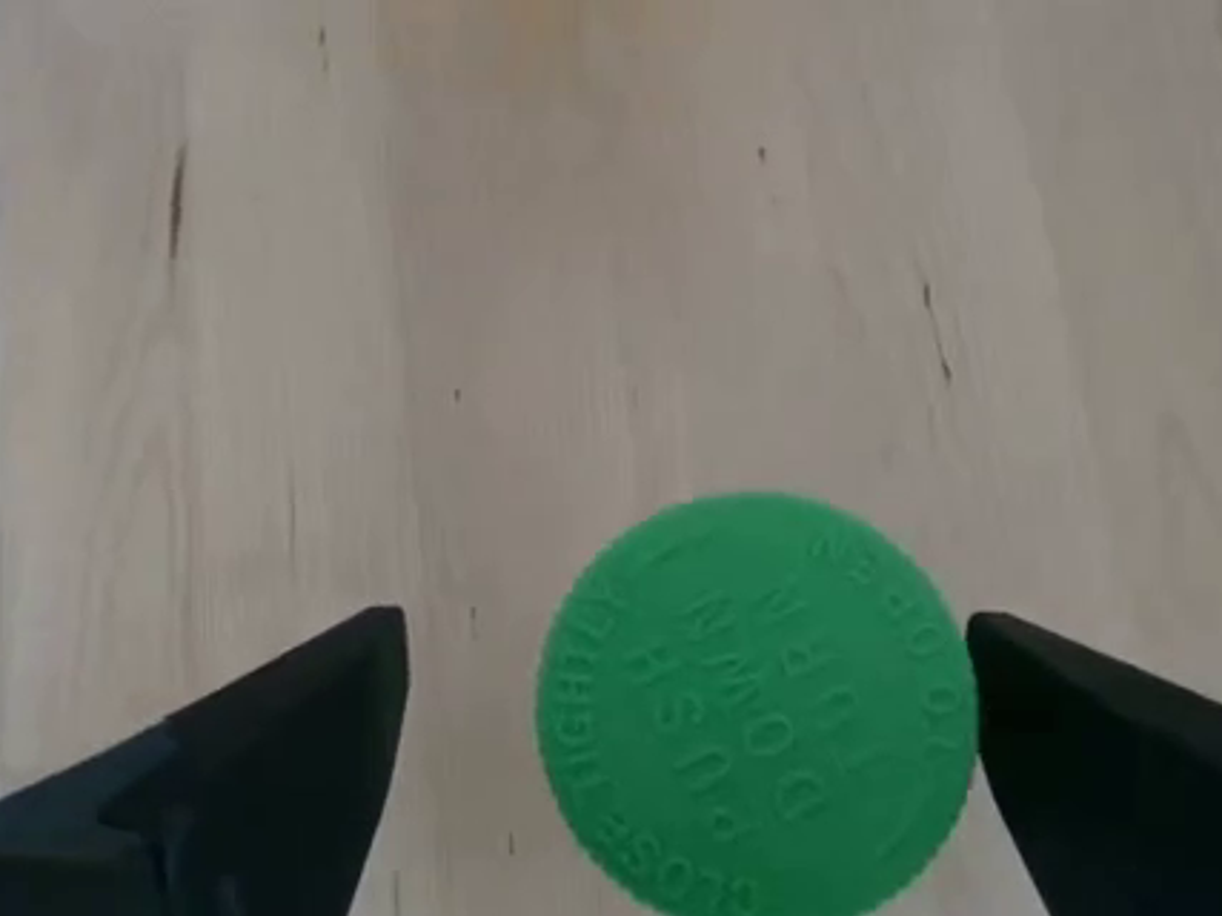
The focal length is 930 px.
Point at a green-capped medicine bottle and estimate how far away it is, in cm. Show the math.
Location: (759, 711)
Opposite edges: (536, 715), (977, 715)
Size in pixels = 977 − 536 = 441 px
Physical size ≈ 4.2 cm
Depth = focal length × physical size ÷ size in pixels = 930 × 4.2 ÷ 441 = 8.9 cm
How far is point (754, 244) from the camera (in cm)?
19.9
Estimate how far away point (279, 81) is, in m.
0.216
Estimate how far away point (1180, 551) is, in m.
0.179
